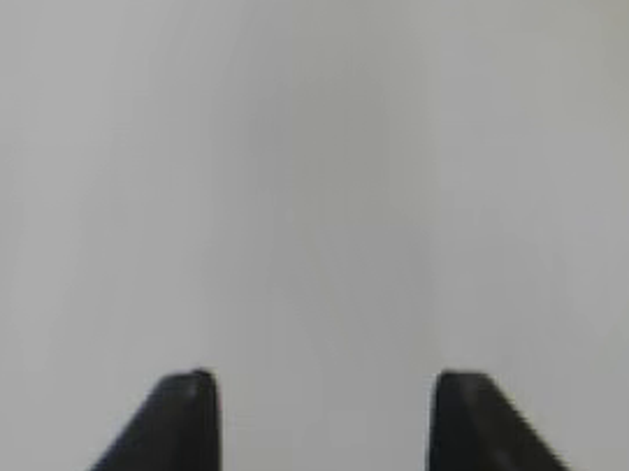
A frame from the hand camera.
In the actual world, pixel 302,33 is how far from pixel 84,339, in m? ~0.141m
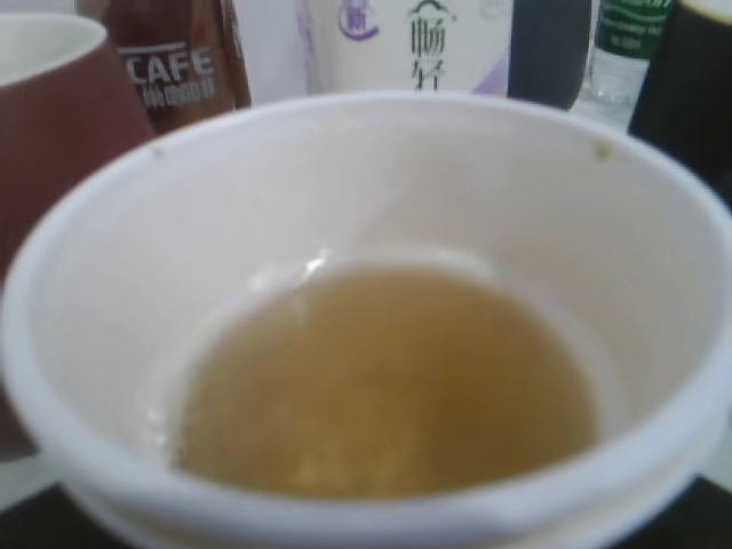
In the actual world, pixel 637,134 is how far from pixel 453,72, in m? ~0.049m
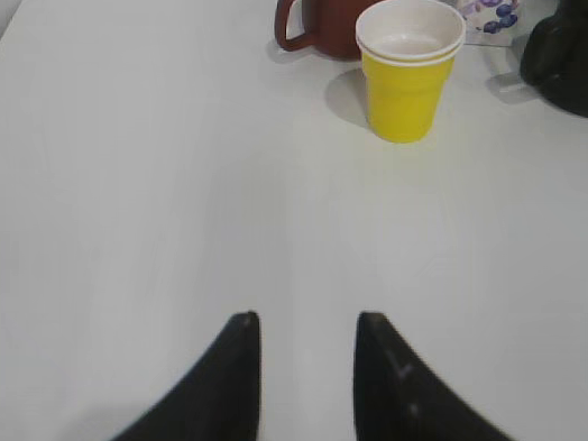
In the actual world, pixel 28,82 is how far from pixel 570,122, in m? ~0.445m
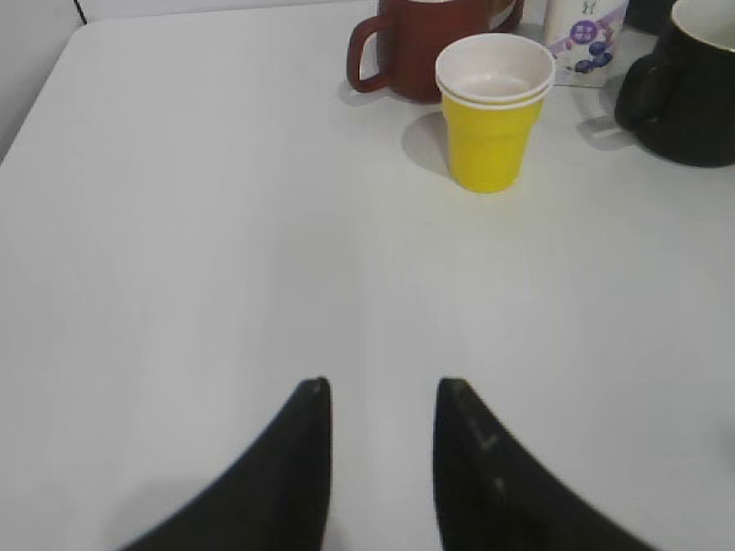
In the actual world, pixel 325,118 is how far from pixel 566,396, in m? ~0.281m
